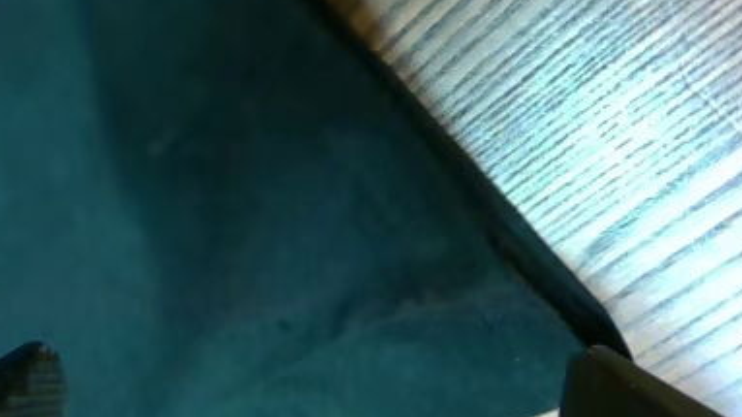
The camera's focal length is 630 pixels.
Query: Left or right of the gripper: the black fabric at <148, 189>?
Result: left
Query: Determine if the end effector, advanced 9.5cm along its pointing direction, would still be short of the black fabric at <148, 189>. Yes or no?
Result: no
